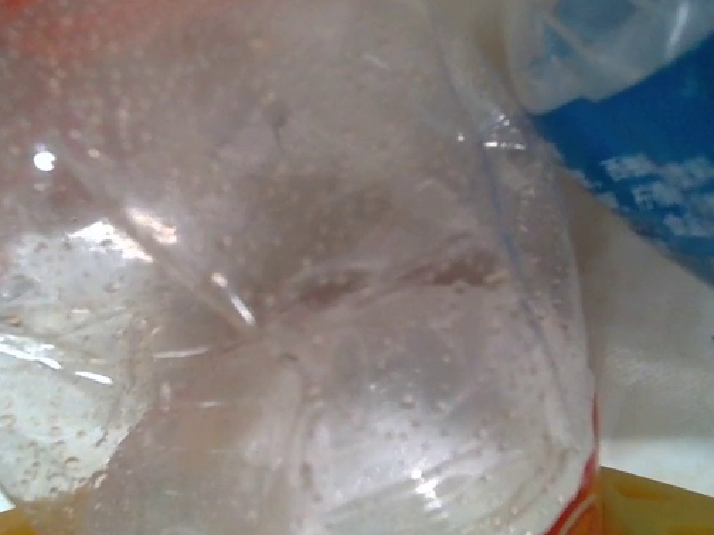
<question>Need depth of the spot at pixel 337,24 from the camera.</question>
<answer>approx. 0.086 m</answer>
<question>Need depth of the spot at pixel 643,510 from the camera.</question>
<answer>approx. 0.070 m</answer>
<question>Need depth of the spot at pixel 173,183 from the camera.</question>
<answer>approx. 0.086 m</answer>
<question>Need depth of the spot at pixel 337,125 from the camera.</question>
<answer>approx. 0.086 m</answer>
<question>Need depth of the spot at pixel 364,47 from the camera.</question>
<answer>approx. 0.086 m</answer>
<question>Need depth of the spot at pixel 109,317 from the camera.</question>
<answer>approx. 0.083 m</answer>
